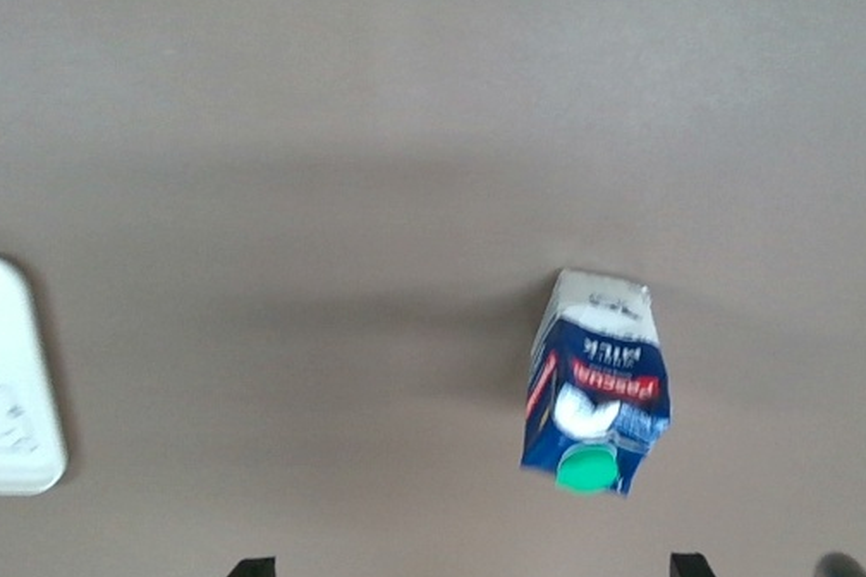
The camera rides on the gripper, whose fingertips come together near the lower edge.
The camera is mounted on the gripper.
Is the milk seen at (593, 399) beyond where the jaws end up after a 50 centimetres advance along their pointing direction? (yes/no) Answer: no
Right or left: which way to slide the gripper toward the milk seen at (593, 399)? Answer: Easy: right.
